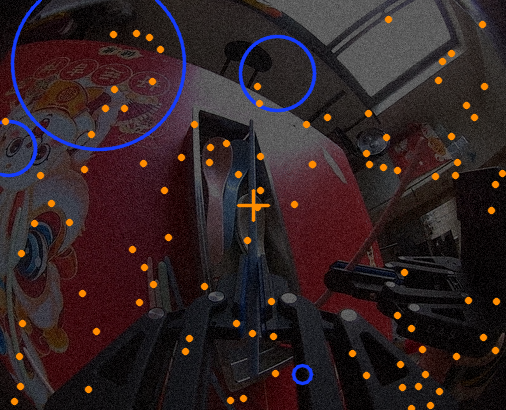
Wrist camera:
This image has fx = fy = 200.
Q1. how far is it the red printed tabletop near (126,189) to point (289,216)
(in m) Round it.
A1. 0.22 m

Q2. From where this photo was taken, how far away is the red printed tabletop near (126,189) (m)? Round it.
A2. 0.16 m

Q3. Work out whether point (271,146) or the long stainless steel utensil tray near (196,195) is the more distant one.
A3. point (271,146)

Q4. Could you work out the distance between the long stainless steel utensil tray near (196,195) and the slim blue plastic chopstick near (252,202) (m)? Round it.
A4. 0.05 m

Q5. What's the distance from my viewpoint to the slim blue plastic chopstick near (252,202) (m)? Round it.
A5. 0.15 m

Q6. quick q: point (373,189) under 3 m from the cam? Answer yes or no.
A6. yes

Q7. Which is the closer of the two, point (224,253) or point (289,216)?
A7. point (224,253)

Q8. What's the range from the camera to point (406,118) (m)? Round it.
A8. 1.22 m

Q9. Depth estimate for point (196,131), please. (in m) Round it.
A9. 0.19 m

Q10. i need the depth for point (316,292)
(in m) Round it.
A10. 0.24 m

